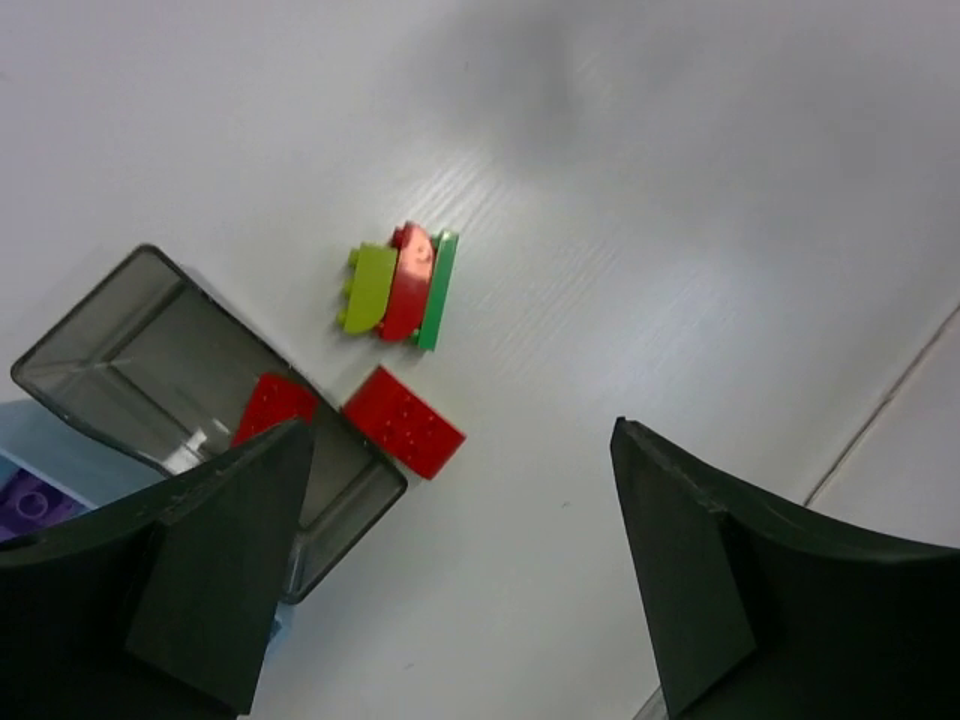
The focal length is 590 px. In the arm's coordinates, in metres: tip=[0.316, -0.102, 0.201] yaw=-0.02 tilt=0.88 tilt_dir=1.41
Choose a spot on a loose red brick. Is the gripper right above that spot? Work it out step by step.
Loose red brick: pixel (405, 423)
Going straight down, the gripper lands at: (418, 396)
Error right in the image ≈ -0.007 m
Error up in the image ≈ -0.013 m
Image right, in the arm's axes = (cos(yaw), sin(yaw)) = (cos(-0.02), sin(-0.02)) = (1.000, -0.020)
Image up, in the arm's axes = (-sin(yaw), cos(yaw)) = (0.020, 1.000)
Move = error right * image right + error up * image up = -0.007 * (1.000, -0.020) + (-0.013) * (0.020, 1.000) = (-0.007, -0.013) m
New position = tip + move = (0.316, -0.102) + (-0.007, -0.013) = (0.309, -0.115) m
Distance to move = sqrt((-0.007)^2 + (-0.013)^2) = 0.015 m
Lined up (within 0.02 m)? 0.015 < 0.02, so yes
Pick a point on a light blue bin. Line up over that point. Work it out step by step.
Light blue bin: pixel (53, 447)
Going straight down, the gripper lands at: (418, 396)
Error right in the image ≈ -0.167 m
Error up in the image ≈ -0.019 m
Image right, in the arm's axes = (cos(yaw), sin(yaw)) = (cos(-0.02), sin(-0.02)) = (1.000, -0.020)
Image up, in the arm's axes = (-sin(yaw), cos(yaw)) = (0.020, 1.000)
Move = error right * image right + error up * image up = -0.167 * (1.000, -0.020) + (-0.019) * (0.020, 1.000) = (-0.167, -0.016) m
New position = tip + move = (0.316, -0.102) + (-0.167, -0.016) = (0.149, -0.118) m
Distance to move = sqrt((-0.167)^2 + (-0.016)^2) = 0.168 m
Already lined up (within 0.02 m)? 0.168 >= 0.02, so no
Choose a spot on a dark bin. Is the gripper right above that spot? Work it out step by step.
Dark bin: pixel (143, 353)
Going straight down, the gripper lands at: (418, 396)
Error right in the image ≈ -0.144 m
Error up in the image ≈ 0.024 m
Image right, in the arm's axes = (cos(yaw), sin(yaw)) = (cos(-0.02), sin(-0.02)) = (1.000, -0.020)
Image up, in the arm's axes = (-sin(yaw), cos(yaw)) = (0.020, 1.000)
Move = error right * image right + error up * image up = -0.144 * (1.000, -0.020) + 0.024 * (0.020, 1.000) = (-0.144, 0.027) m
New position = tip + move = (0.316, -0.102) + (-0.144, 0.027) = (0.172, -0.075) m
Distance to move = sqrt((-0.144)^2 + 0.027^2) = 0.147 m
Lined up (within 0.02 m)? 0.147 >= 0.02, so no
